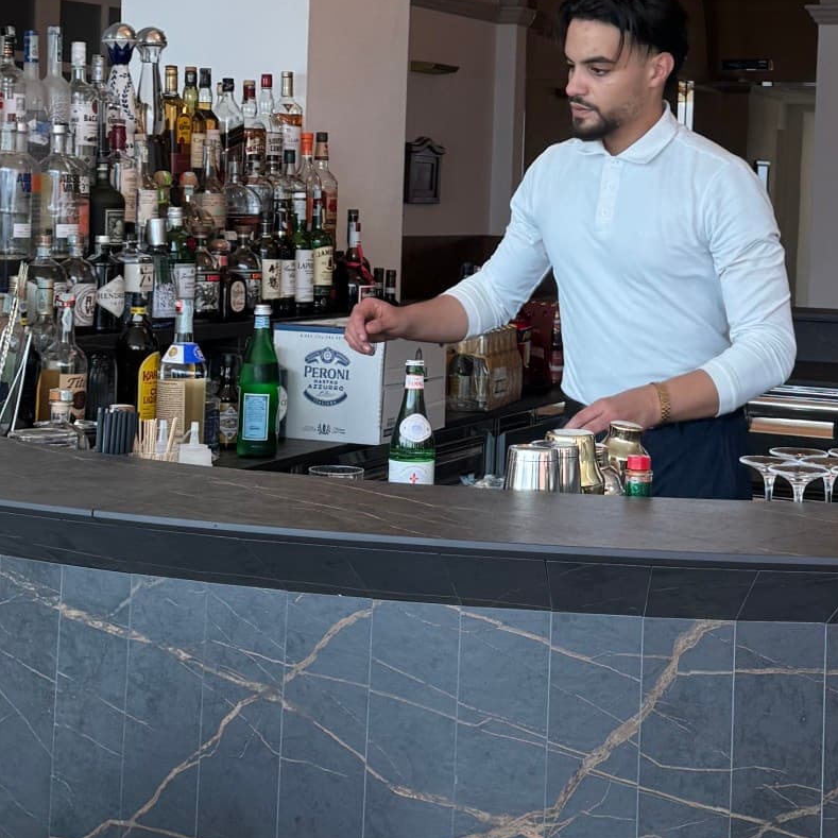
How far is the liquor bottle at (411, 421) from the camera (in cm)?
274.0
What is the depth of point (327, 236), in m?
4.895
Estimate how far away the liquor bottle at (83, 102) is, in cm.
418.4
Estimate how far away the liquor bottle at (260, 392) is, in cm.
389.6
